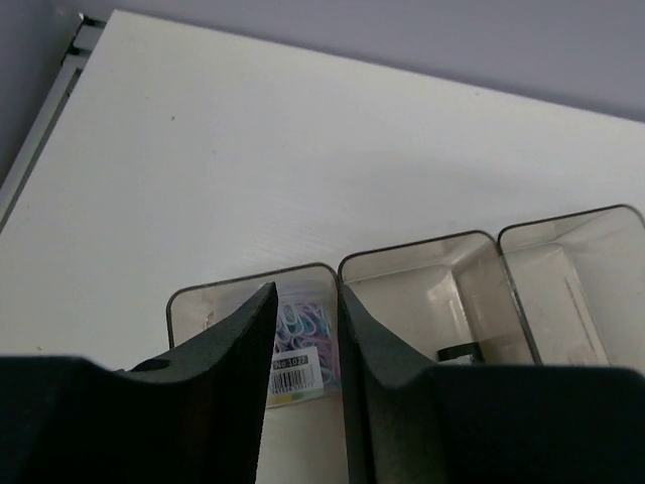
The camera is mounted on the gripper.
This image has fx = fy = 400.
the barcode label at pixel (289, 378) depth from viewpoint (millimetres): 167
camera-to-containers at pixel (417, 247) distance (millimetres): 240
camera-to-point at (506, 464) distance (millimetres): 29
